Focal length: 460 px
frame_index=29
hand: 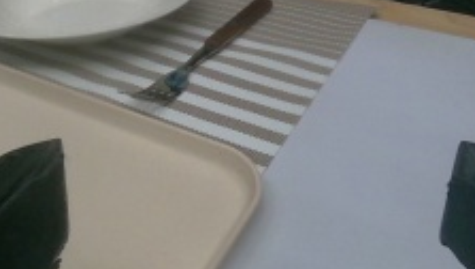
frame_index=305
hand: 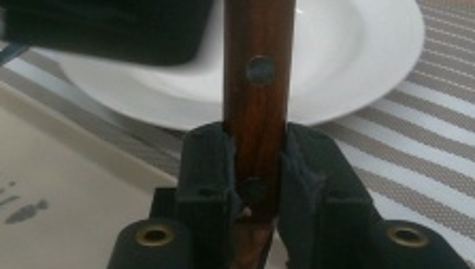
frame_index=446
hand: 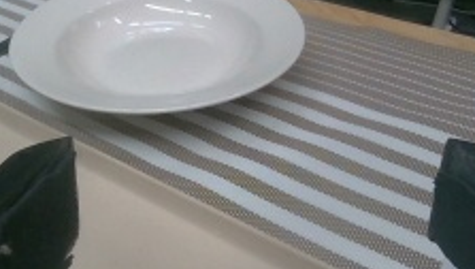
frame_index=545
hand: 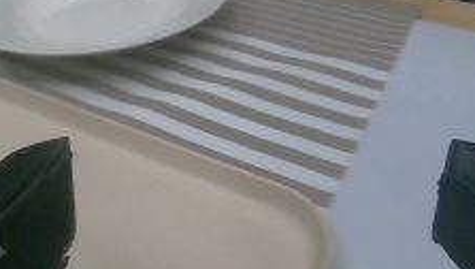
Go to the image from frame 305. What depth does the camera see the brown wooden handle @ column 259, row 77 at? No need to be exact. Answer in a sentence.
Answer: The camera is 8 cm from the brown wooden handle @ column 259, row 77.
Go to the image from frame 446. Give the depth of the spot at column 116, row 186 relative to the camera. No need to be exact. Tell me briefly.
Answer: 26 cm.
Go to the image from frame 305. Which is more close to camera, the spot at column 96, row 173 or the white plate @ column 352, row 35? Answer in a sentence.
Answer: The spot at column 96, row 173 is closest.
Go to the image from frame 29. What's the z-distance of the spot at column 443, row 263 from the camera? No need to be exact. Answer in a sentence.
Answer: I'd estimate 22 cm.
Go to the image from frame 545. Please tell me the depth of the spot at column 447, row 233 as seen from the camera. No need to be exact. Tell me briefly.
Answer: Approximately 9 cm.
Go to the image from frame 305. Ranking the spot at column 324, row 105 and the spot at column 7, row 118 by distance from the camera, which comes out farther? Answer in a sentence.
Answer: The spot at column 7, row 118 is further away.
